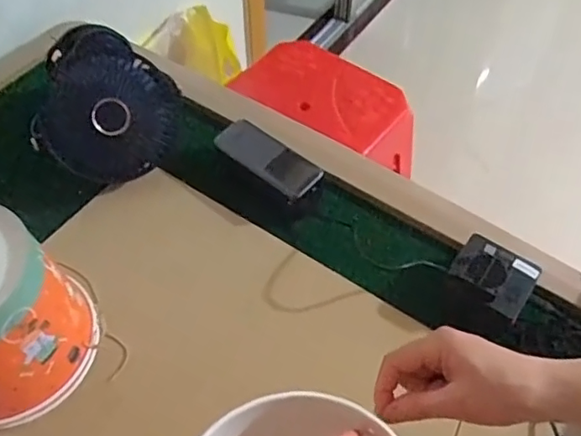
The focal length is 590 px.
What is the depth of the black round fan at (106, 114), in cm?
67.4
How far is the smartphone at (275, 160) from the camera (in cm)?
67.1
